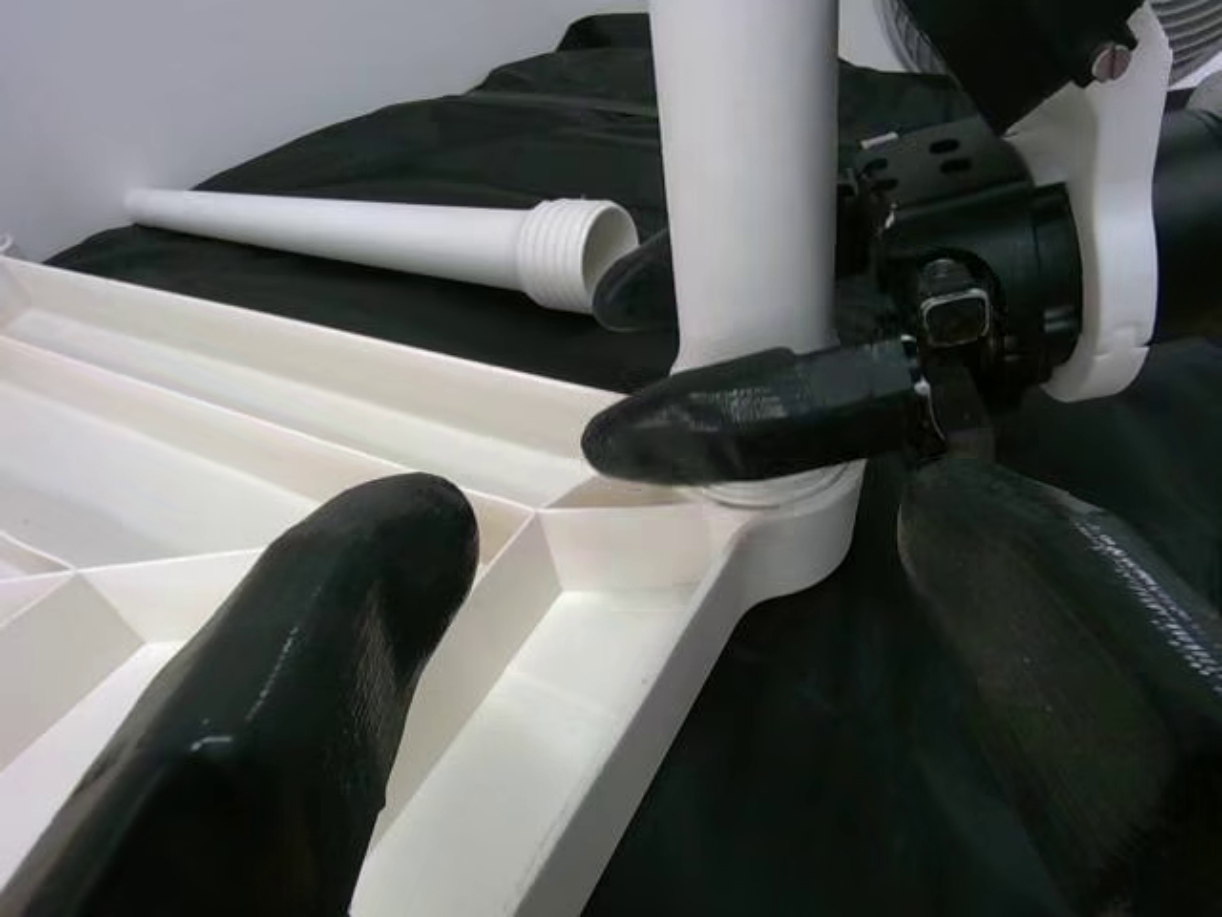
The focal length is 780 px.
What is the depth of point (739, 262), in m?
0.149
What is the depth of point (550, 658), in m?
0.188
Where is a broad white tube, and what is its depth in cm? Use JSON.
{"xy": [745, 65], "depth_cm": 13.2}
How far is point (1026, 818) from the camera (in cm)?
7.5
